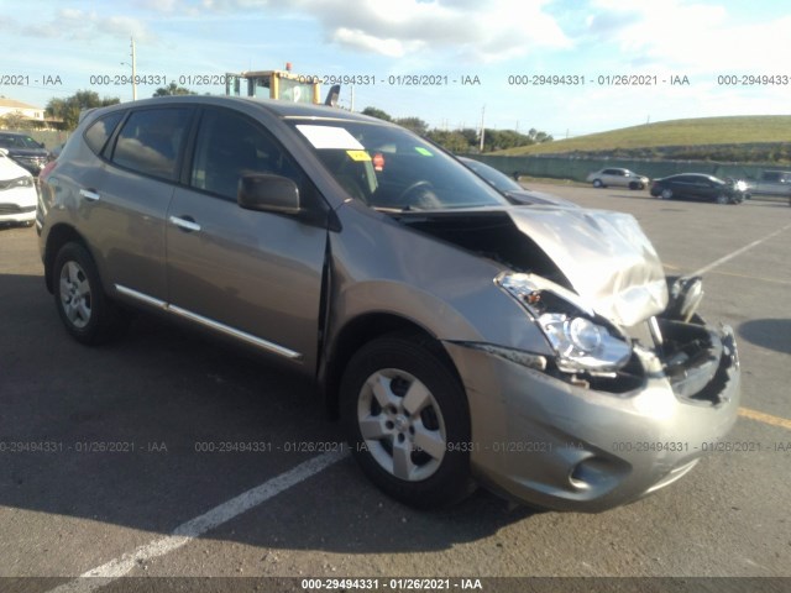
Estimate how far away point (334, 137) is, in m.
3.602
